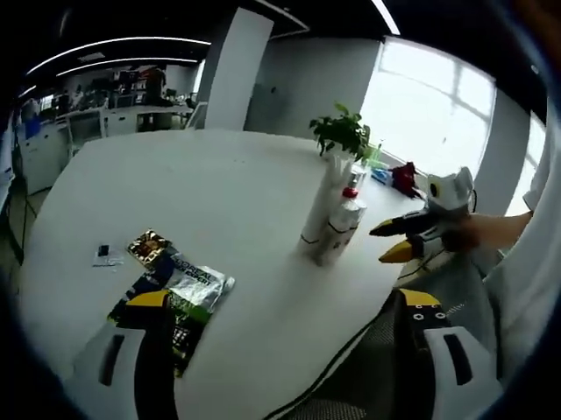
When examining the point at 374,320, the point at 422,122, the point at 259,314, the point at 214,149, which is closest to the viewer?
the point at 259,314

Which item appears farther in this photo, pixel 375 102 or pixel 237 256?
pixel 375 102

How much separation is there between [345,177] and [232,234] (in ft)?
0.712

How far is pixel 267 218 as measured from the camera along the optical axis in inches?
15.70

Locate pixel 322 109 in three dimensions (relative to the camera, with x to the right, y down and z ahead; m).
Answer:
(0.578, -1.538, 2.515)

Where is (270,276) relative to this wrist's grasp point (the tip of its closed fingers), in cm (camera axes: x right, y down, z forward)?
(-1.9, 5.2, 14.5)

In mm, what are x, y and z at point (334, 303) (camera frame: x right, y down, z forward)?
(77, 144, 253)

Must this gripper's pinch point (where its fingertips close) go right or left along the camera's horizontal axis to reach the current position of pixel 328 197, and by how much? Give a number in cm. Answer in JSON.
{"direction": "right", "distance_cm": 6.7}

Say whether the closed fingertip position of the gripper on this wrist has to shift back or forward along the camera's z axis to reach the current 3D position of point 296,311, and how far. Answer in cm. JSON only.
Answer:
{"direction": "forward", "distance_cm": 10.3}

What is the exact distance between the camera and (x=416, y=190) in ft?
3.697

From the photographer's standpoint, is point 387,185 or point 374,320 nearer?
point 374,320

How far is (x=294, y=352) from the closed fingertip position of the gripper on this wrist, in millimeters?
132

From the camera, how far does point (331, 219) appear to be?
28.1 centimetres

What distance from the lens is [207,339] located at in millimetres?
159

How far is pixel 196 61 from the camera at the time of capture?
12.691 ft

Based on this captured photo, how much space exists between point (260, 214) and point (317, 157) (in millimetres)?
798

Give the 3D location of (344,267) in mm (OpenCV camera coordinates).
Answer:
(115, 109, 329)

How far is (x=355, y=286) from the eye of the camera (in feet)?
0.957

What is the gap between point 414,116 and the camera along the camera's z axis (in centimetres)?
171.7

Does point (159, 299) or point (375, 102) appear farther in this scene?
point (375, 102)

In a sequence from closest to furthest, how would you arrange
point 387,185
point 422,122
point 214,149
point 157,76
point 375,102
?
point 214,149 < point 387,185 < point 422,122 < point 375,102 < point 157,76

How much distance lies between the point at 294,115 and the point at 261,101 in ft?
2.911

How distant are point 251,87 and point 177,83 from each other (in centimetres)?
359.0

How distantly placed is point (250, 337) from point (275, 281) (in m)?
0.099

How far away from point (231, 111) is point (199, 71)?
3.708m

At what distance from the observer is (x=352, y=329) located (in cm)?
21.6

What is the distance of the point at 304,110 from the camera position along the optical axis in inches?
106.41
